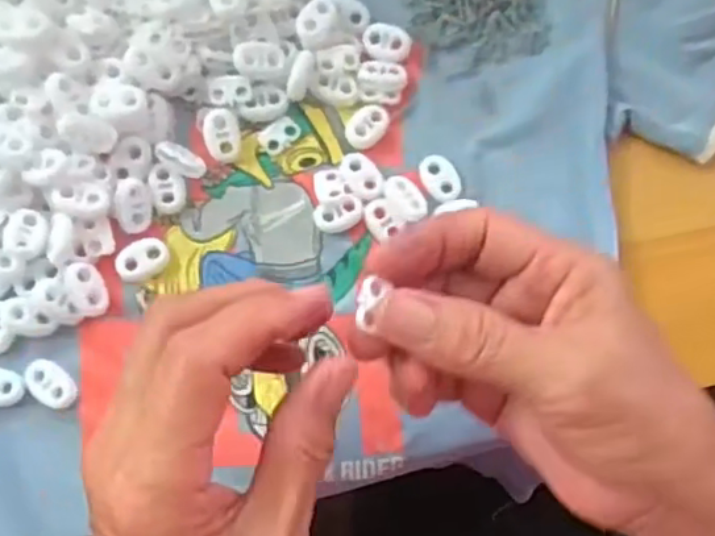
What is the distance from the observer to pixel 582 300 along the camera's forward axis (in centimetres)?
24.6

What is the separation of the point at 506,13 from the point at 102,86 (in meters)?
0.184

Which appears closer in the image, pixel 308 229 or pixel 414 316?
pixel 414 316

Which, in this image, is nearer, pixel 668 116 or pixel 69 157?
pixel 69 157

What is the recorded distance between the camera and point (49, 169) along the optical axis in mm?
316

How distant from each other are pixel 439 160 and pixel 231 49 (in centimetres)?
10.2

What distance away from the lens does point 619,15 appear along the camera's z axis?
37.3cm

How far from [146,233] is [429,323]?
0.498ft

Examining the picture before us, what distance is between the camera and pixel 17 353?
1.044ft

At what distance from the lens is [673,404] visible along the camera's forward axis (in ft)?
0.748

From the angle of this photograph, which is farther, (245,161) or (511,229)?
(245,161)

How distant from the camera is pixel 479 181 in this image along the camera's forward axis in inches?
13.71

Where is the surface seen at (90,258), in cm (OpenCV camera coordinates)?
(-11.0, -0.2, 32.3)

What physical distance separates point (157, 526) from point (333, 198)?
0.175 m

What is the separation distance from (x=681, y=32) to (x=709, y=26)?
1.3cm

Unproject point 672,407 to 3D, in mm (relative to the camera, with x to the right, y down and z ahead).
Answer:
(98, 44, 227)

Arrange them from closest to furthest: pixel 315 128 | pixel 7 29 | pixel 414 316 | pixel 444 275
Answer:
pixel 414 316, pixel 444 275, pixel 7 29, pixel 315 128

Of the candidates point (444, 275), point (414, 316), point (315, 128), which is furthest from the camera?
point (315, 128)

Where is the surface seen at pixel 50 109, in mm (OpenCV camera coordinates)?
(-125, -62, 327)

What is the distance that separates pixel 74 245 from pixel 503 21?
21.8cm

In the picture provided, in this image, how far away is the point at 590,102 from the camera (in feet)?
1.175

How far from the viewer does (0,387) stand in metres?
0.309

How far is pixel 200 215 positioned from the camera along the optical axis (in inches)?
13.38
